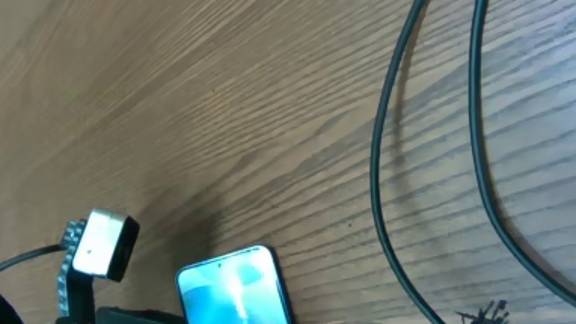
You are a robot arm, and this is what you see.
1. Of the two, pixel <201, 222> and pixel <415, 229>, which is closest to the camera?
That would be pixel <415, 229>.
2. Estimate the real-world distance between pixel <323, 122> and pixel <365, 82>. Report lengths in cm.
It's about 3.6 cm.
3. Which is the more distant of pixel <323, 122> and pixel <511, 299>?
The more distant is pixel <323, 122>.
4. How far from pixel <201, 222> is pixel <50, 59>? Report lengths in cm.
Around 30.0 cm.
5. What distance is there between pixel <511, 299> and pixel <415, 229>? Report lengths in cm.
It comes to 5.4 cm.
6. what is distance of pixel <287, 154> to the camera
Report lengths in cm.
Estimated at 32.2 cm.
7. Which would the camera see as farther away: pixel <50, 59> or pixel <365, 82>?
The farther one is pixel <50, 59>.
